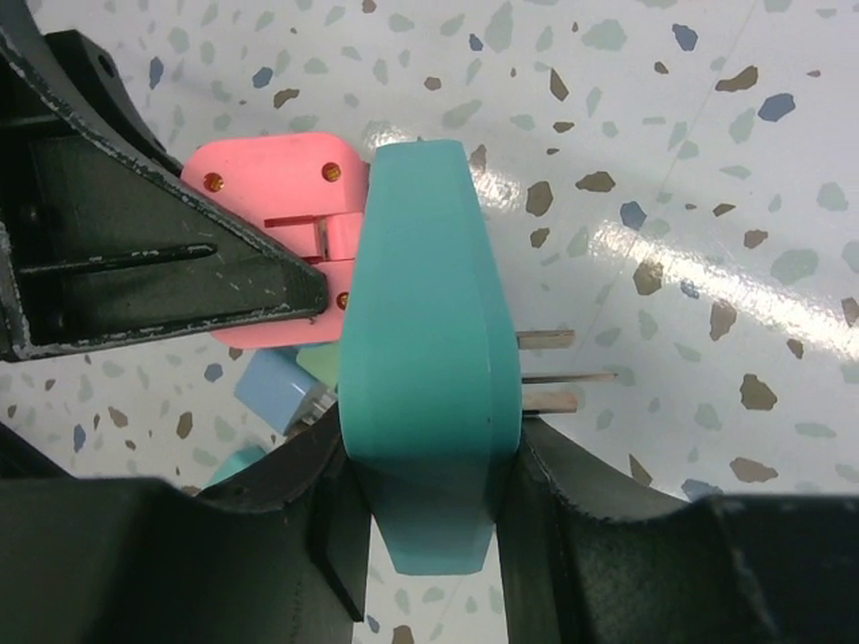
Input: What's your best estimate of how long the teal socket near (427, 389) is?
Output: Around 0.124 m.
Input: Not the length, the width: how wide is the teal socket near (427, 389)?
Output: Around 0.030 m.
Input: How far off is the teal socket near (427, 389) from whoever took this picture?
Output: Around 0.086 m.
